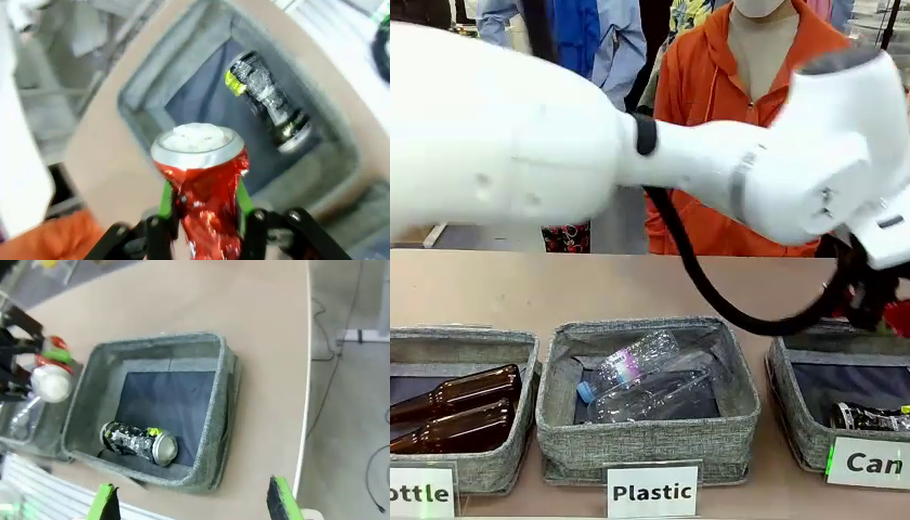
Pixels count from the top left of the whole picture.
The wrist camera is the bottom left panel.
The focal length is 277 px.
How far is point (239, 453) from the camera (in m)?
0.403
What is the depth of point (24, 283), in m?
3.910
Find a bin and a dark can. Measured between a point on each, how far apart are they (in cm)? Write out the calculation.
Bin: pixel (211, 430), depth ≈ 36.5 cm
Dark can: pixel (137, 439), depth ≈ 43.9 cm
Offset in the image plane ≈ 11.3 cm
Depth offset = 43.9 - 36.5 = 7.4 cm
Straight-line distance = √(offset in the image plane² + depth offset²) = √(11.3² + 7.4²) = 13.5 cm
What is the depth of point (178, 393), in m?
0.481
